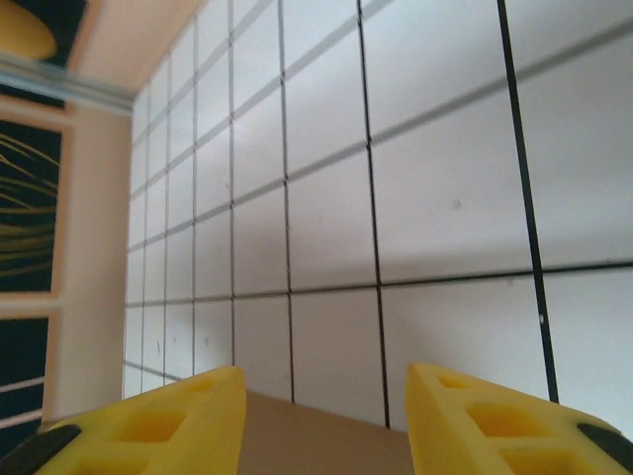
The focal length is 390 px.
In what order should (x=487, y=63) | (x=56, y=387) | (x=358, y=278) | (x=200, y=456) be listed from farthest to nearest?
(x=56, y=387) > (x=358, y=278) > (x=487, y=63) > (x=200, y=456)

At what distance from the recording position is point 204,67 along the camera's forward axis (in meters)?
0.510

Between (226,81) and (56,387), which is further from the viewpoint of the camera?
(56,387)

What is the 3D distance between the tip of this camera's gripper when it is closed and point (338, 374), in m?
0.201

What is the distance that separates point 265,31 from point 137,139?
0.438m

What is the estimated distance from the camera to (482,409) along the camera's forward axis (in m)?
0.070

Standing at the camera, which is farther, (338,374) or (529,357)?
(338,374)

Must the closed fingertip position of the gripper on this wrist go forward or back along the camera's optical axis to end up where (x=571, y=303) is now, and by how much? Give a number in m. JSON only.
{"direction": "forward", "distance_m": 0.081}

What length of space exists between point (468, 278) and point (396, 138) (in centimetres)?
10.4

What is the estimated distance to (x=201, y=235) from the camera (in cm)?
48.0

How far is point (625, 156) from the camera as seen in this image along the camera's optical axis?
0.163m

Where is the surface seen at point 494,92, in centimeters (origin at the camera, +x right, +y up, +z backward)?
(9.6, 8.0, -20.9)

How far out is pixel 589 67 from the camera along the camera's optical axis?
175mm

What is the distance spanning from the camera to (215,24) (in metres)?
0.494

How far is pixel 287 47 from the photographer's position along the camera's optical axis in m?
0.364

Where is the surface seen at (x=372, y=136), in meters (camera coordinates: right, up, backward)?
(0.039, 0.074, -0.274)

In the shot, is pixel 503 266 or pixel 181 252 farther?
pixel 181 252

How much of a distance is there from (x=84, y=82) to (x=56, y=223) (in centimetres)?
28.1

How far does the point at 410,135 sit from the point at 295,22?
19.0 centimetres

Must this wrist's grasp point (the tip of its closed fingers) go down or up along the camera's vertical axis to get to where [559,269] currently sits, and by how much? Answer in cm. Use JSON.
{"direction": "up", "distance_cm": 2.1}

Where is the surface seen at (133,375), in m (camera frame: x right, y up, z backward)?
(-0.309, -0.225, -0.654)

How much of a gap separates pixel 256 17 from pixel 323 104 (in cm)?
17.3

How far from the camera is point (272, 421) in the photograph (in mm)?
313

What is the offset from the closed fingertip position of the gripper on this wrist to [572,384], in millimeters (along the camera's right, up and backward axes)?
(111, -29, -78)

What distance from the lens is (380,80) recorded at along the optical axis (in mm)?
272

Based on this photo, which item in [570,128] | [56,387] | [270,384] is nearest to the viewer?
[570,128]

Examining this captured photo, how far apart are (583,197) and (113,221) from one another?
0.788 meters
